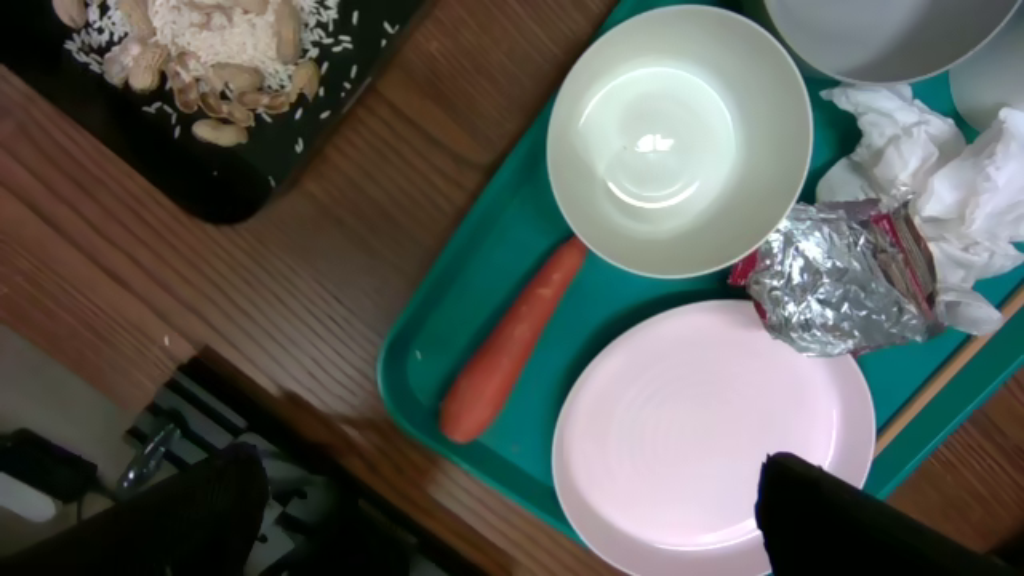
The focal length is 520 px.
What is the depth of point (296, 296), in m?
0.300
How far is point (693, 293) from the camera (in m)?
0.296
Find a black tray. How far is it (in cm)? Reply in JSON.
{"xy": [221, 183], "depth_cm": 28.0}
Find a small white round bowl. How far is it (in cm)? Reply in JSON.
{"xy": [680, 141], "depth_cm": 27.4}
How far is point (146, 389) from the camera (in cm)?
31.3
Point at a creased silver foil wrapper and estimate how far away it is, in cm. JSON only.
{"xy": [837, 311], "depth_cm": 25.3}
